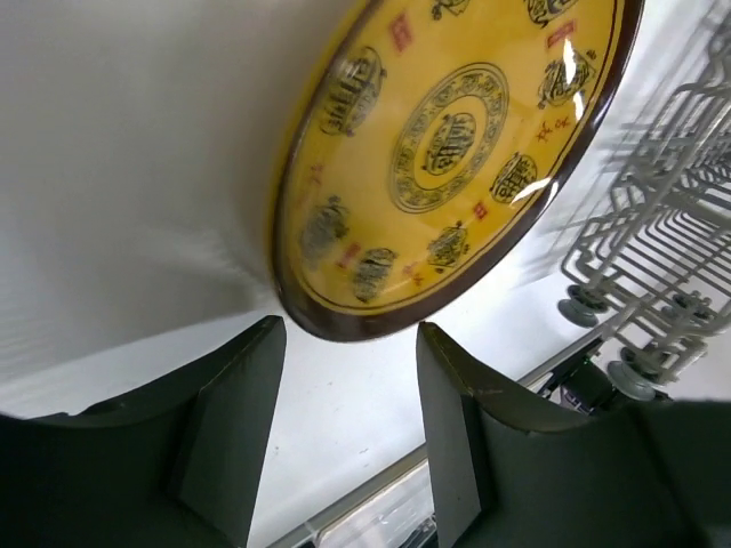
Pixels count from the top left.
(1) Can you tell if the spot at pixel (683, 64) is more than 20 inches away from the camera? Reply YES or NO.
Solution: NO
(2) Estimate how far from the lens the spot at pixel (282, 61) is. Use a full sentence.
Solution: The z-distance from the camera to the spot at pixel (282, 61) is 100 millimetres.
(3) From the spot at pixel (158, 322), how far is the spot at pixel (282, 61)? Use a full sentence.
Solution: A string stretched from the spot at pixel (158, 322) to the spot at pixel (282, 61) would measure 78 millimetres.
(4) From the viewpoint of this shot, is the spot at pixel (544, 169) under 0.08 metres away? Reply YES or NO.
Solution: NO
